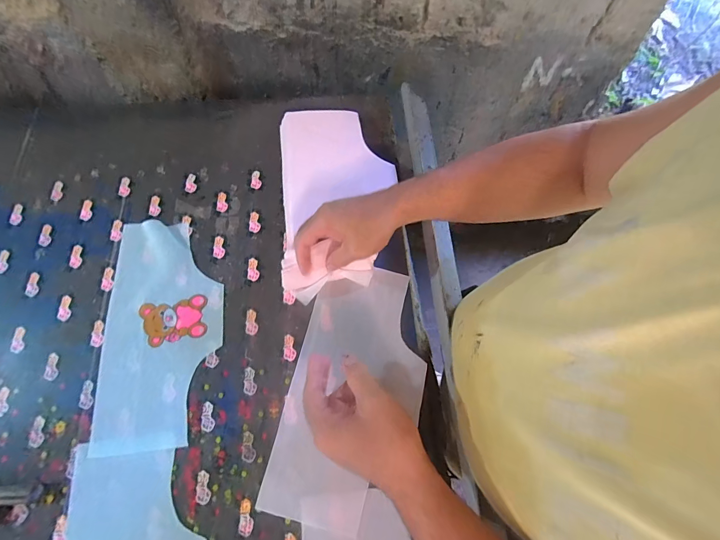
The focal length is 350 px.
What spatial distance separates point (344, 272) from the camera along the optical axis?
18.73 inches

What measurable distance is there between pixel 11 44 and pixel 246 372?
1.207m

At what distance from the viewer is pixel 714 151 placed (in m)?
0.204

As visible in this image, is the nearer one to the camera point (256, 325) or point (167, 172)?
point (256, 325)

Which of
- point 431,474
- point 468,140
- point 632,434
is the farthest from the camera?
point 468,140

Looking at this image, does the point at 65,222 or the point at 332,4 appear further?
the point at 332,4

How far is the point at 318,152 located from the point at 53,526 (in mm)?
573

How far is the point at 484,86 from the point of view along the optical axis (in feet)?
3.386

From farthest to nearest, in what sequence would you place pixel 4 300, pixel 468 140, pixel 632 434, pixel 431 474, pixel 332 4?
pixel 468 140, pixel 332 4, pixel 4 300, pixel 431 474, pixel 632 434

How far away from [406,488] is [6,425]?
0.490 meters

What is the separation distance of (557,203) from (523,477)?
0.961 feet

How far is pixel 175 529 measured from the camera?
394mm

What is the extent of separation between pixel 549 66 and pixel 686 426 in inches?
41.38

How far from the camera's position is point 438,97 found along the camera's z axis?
106.5cm

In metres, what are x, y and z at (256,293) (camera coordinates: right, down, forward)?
(-0.145, 0.034, 0.495)

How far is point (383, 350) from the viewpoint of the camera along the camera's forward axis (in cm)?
48.1

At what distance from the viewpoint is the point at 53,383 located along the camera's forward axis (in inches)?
17.74

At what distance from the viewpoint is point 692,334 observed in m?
0.188

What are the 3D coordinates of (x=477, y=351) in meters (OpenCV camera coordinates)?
(0.120, 0.084, 0.360)

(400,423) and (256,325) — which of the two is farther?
(256,325)

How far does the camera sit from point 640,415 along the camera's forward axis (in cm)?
21.2

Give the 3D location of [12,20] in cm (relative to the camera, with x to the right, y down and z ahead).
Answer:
(-88.5, -63.3, 89.9)

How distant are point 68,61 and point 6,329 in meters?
0.925
